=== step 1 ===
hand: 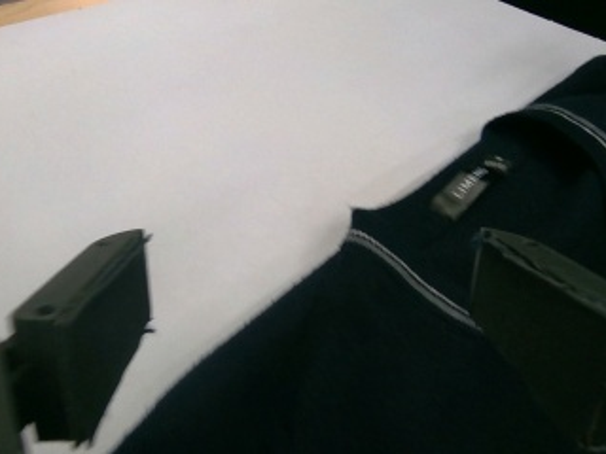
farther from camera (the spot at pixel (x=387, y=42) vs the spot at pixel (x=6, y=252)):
the spot at pixel (x=387, y=42)
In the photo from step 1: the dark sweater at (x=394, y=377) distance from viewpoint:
0.166 meters
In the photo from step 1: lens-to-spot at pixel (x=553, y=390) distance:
0.075 meters
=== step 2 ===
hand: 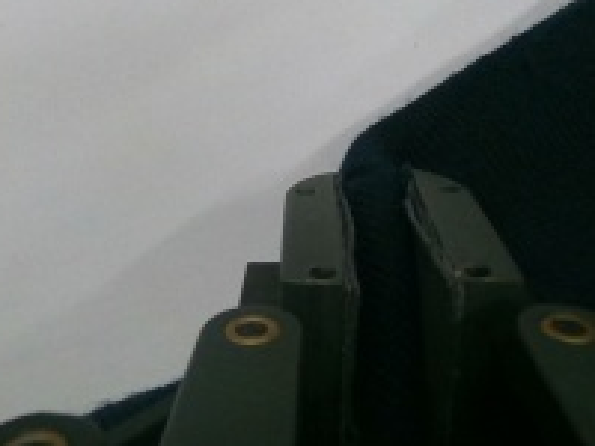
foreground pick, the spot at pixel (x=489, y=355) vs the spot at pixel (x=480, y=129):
the spot at pixel (x=489, y=355)
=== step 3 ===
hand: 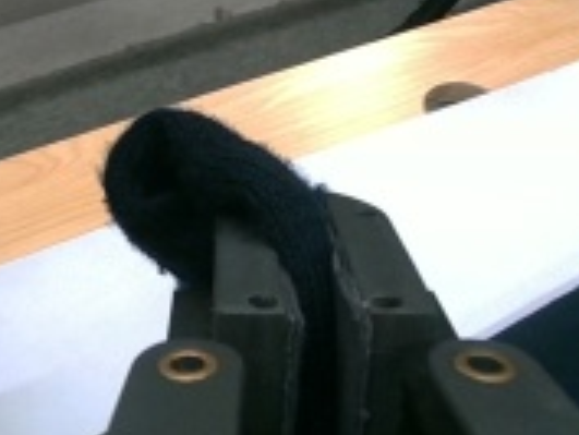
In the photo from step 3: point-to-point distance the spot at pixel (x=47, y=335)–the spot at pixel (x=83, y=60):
1.224 meters
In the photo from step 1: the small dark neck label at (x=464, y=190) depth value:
0.238 meters
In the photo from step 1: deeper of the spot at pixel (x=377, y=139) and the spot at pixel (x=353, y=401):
the spot at pixel (x=377, y=139)
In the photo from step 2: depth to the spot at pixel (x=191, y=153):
0.125 meters
